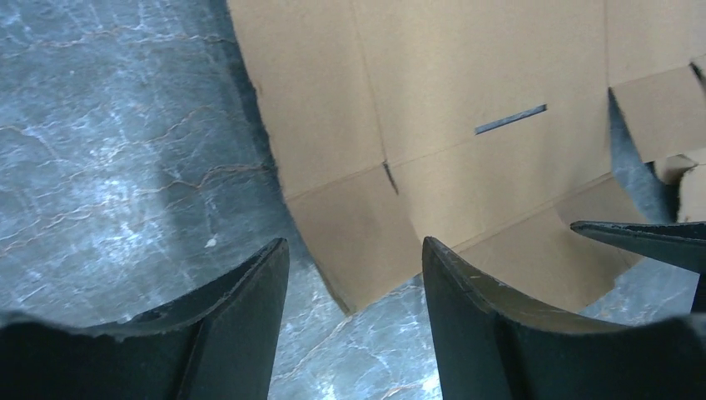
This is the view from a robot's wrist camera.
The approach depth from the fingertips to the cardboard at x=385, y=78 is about 0.082 meters.
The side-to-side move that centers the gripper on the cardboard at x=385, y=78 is 0.016 meters right.
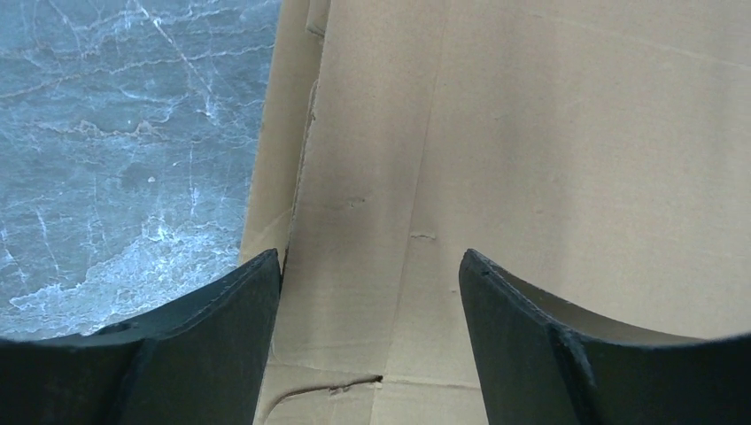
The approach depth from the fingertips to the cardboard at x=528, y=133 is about 0.065 meters.
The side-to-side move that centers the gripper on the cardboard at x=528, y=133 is 0.076 meters right.
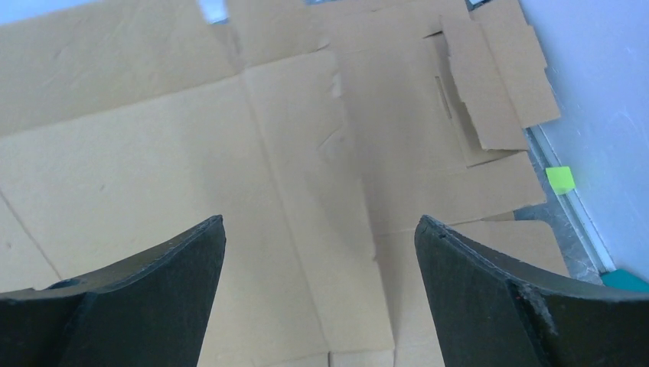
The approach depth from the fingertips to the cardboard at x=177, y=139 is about 0.076 meters.
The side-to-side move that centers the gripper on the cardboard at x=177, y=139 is 0.093 meters left.
